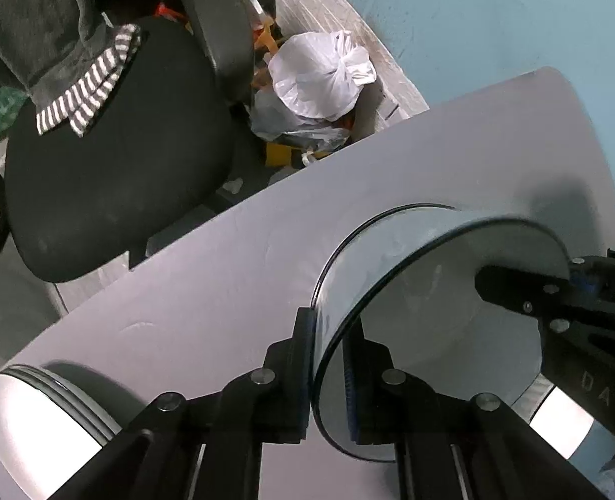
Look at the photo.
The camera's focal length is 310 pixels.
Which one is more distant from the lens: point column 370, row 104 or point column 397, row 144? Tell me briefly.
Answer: It's point column 370, row 104.
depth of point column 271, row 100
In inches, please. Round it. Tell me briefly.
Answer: That's 22 inches.
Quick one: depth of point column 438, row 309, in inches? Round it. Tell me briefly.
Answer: 5 inches.
